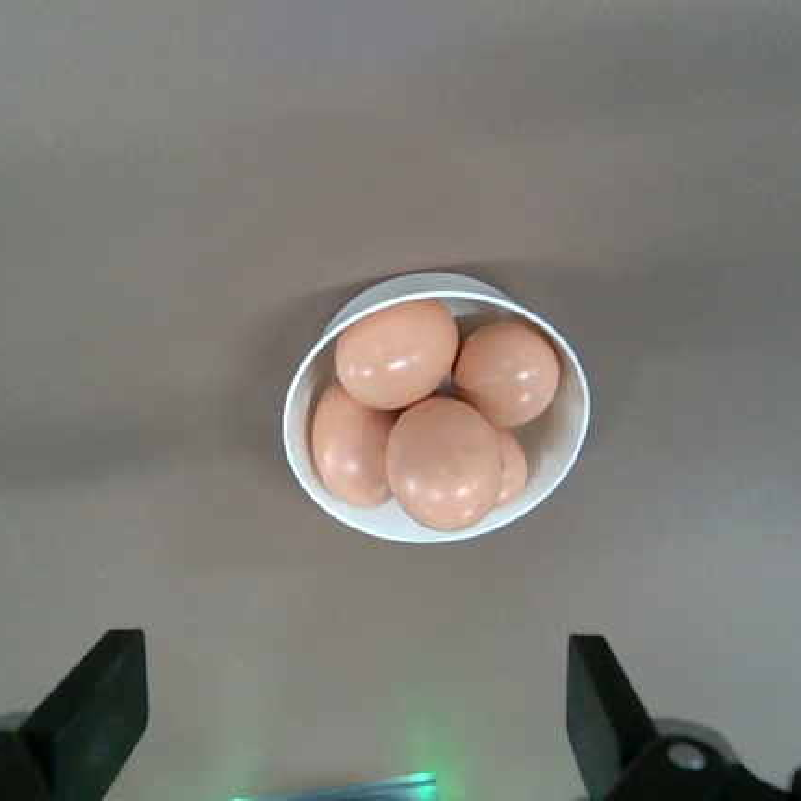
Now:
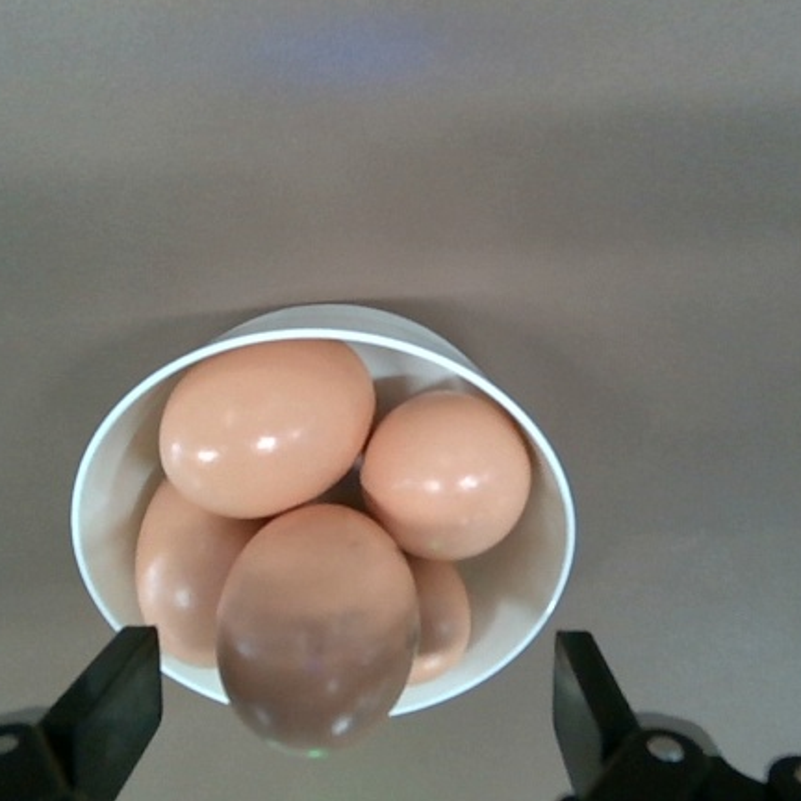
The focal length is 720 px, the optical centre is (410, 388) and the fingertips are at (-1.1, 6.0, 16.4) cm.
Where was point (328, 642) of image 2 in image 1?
[458, 471]
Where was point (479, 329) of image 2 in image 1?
[515, 277]
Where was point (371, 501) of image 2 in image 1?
[465, 392]
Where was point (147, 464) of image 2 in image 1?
[311, 385]
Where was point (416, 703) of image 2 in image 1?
[493, 524]
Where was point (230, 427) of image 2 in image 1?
[378, 358]
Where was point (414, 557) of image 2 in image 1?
[494, 423]
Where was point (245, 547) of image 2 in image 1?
[394, 427]
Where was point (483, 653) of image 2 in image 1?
[534, 489]
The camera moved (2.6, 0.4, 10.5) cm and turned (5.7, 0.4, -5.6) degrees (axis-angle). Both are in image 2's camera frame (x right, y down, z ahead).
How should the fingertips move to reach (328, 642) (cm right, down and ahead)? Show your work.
Match in image 1: (458, 471)
Lens distortion: small
With the camera's turn undone = (458, 471) rotated by (-5.7, -0.4, 5.6) degrees = (442, 549)
Parallax in x = 442 - 328 = 114 px
Pixels from centre = 442 - 410 = 32 px
Depth = (focal length * move right - pixels from centre * move ahead) / parallax = (720 * 2.6 - 32 * 10.5) / 114 = (1872 - 336) / 114 = 1536 / 114 = 13.5 cm
Right of the camera = (x - centre x) * depth / focal length = (328 - 410) * 13.5 / 720 = -1.5 cm
Down from the camera = (y - centre y) * depth / focal length = (642 - 388) * 13.5 / 720 = 4.8 cm
Offset = (right, down, depth) - fingertips = (-1.5, 4.8, 13.5) - (-1.1, 6.0, 16.4) = (-0.4, -1.2, -2.9) cm
Is that point where the fingertips would close? maybe
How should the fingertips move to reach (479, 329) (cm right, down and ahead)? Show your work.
Match in image 1: (515, 277)
Lens distortion: small
With the camera's turn undone = (515, 277) rotated by (-5.7, -0.4, 5.6) degrees = (516, 360)
Parallax in x = 516 - 479 = 37 px
Pixels from centre = 516 - 410 = 106 px
Depth = (focal length * move right - pixels from centre * move ahead) / parallax = (720 * 2.6 - 106 * 10.5) / 37 = (1872 - 1113) / 37 = 759 / 37 = 20.5 cm
Right of the camera = (x - centre x) * depth / focal length = (479 - 410) * 20.5 / 720 = 2.0 cm
Down from the camera = (y - centre y) * depth / focal length = (329 - 388) * 20.5 / 720 = -1.7 cm
Offset = (right, down, depth) - fingertips = (2.0, -1.7, 20.5) - (-1.1, 6.0, 16.4) = (3.1, -7.7, 4.1) cm
Is that point where the fingertips would close? no
